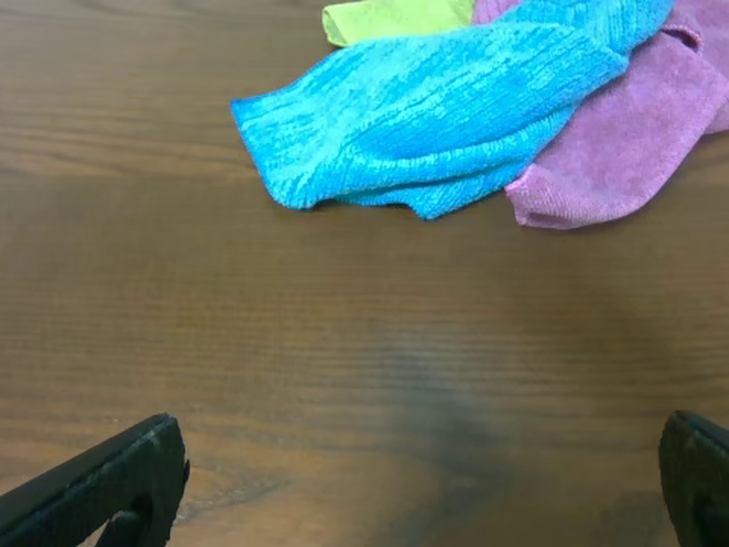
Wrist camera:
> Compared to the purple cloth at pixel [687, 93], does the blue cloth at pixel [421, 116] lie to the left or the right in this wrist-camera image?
left
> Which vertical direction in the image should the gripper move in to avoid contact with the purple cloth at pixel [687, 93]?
down
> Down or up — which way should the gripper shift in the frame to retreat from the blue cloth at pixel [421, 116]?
down
